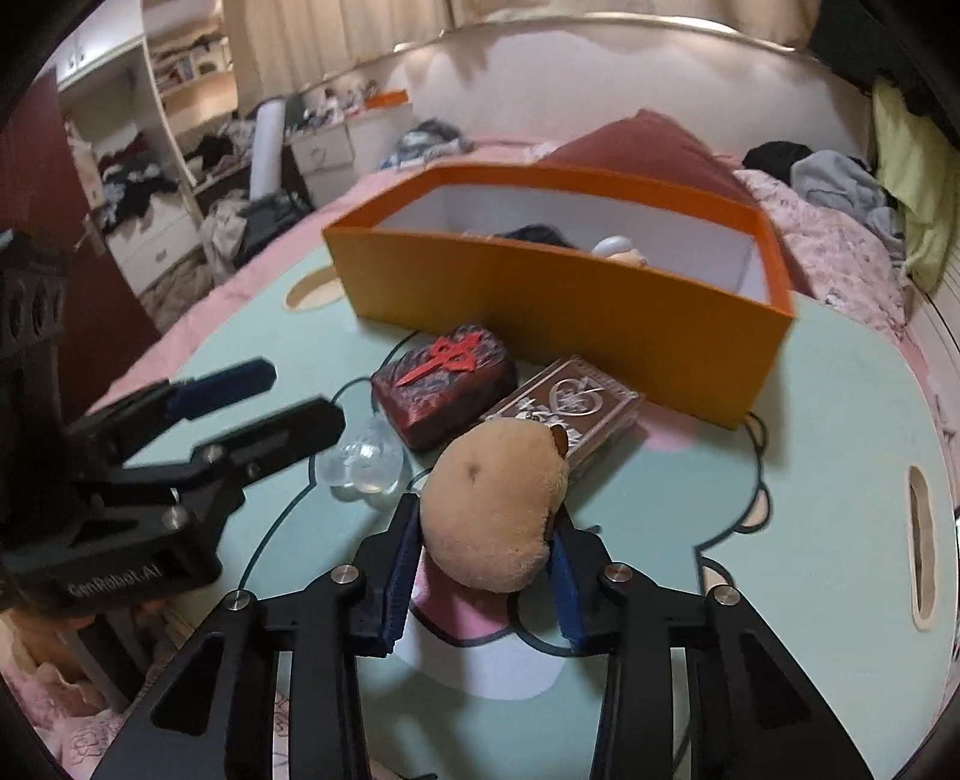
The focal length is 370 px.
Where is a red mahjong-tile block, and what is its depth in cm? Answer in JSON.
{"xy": [447, 375], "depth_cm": 15.0}
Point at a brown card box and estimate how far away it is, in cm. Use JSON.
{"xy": [570, 408], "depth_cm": 13.9}
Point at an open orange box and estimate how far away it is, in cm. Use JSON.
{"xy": [576, 300], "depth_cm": 13.9}
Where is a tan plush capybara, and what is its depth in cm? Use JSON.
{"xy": [498, 510], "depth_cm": 9.4}
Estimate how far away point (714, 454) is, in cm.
13.9
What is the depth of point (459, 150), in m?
1.211
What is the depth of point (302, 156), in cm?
122.2
